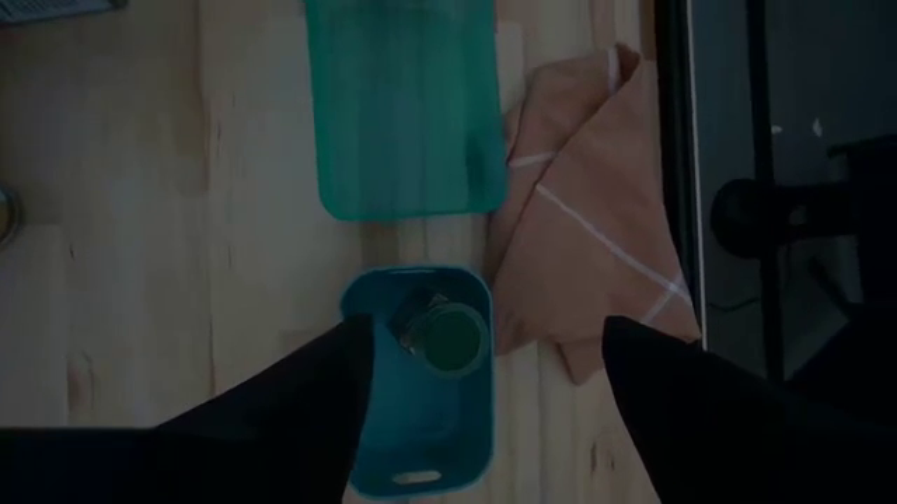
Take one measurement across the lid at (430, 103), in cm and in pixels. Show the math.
Physical size ≈ 14.4 cm
Edge pixels: (315, 112), (498, 99)
Size in pixels = √((498 − 315)² + (112 − 99)²) = 183 px
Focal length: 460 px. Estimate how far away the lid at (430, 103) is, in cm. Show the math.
Distance from the camera = focal length × physical size ÷ size in pixels = 460 × 14.4 ÷ 183 = 36.2 cm
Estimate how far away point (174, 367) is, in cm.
32.8
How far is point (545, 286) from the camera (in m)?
0.35
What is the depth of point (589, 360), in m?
0.39
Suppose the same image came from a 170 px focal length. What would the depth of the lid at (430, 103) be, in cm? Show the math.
Distance from the camera = focal length × physical size ÷ size in pixels = 170 × 14.4 ÷ 183 = 13.4 cm
